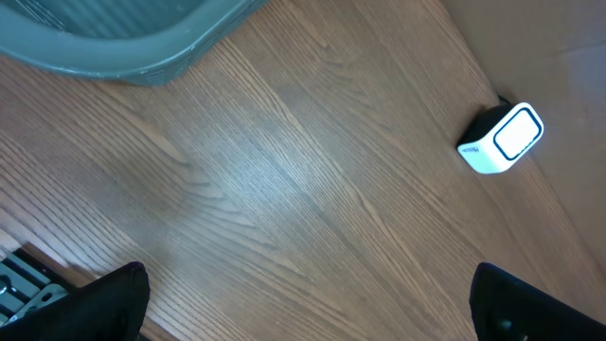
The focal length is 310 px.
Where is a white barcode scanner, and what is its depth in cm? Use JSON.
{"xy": [504, 132], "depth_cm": 54.9}
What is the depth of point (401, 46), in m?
0.55
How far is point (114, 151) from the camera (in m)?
0.39
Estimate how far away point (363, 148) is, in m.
0.52
